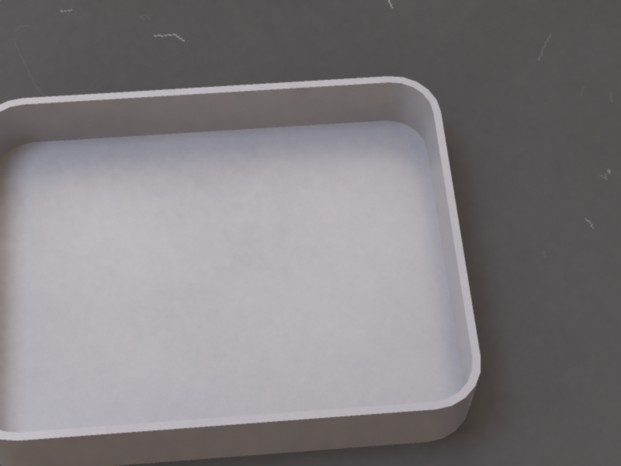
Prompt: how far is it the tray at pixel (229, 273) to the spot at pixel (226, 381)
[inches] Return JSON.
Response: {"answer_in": 1.3}

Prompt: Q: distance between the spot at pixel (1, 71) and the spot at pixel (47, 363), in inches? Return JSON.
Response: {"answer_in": 4.1}

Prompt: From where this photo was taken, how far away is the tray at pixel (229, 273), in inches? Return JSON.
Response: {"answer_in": 15.8}

